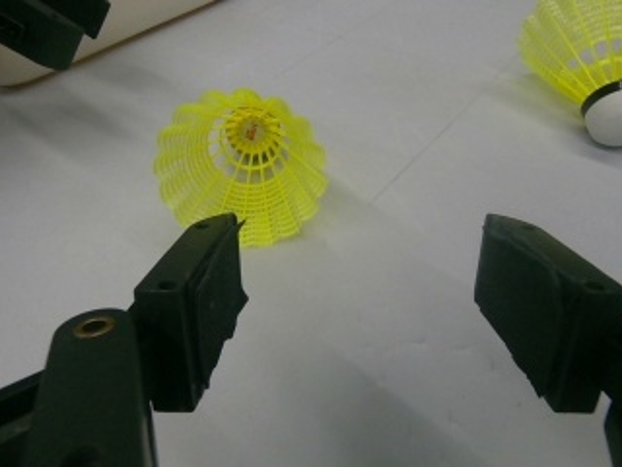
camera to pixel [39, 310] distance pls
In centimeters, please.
It's 16.7 centimeters away.
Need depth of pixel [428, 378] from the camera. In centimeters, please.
Maybe 13.2 centimeters.
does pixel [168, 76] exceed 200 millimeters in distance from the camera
yes
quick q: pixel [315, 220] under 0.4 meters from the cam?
yes
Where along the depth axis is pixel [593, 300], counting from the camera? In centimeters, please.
6.7 centimeters.
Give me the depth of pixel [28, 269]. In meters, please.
That's 0.182 meters.
